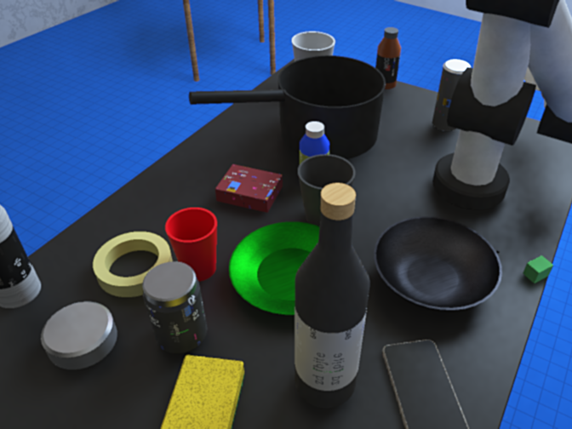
Quick check: how far is the jar at pixel (174, 306) from the box at pixel (249, 188) in centimeters?
Just about 31.2 centimetres.
Quick check: how far is the spot at (505, 199) from the can at pixel (79, 335) in centimeters?
Just about 70.0 centimetres.
Quick check: how far is the spot at (446, 101) from the spot at (303, 172) in centimeters?
Just about 36.7 centimetres.
Quick check: how far is the spot at (414, 408) from the spot at (128, 95) in centimeters?
Just about 228.1 centimetres.
Quick check: how far is the spot at (356, 65) from the spot at (300, 391) in centimeters?
Just about 67.0 centimetres.
Please tell me whether the can at pixel (79, 335) or the spot at (505, 199) is farther from the camera.
I'd go with the spot at (505, 199).
how much further back is the spot at (128, 95) compared to the box at pixel (249, 188)
Report lengths in centimeters.
Roughly 167.4 centimetres.
